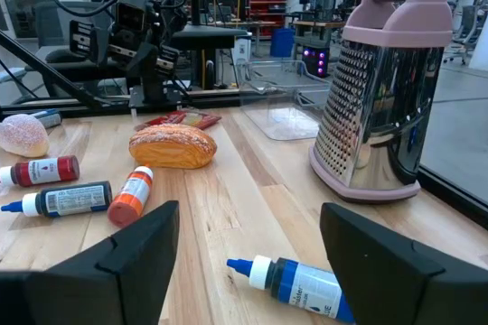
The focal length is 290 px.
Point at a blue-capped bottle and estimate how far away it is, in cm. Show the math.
Location: (305, 287)
Endpoints: (286, 302), (299, 264)
Apparent span = √((299 − 286)² + (302 − 264)²) = 40 px
True span ≈ 3.3 cm
Depth = focal length × true span ÷ apparent span = 290 × 3.3 ÷ 40 = 23.9 cm
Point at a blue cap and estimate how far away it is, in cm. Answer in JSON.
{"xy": [15, 207], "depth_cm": 34.1}
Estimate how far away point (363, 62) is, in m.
0.327
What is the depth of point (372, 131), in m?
0.339
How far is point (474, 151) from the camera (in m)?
2.538
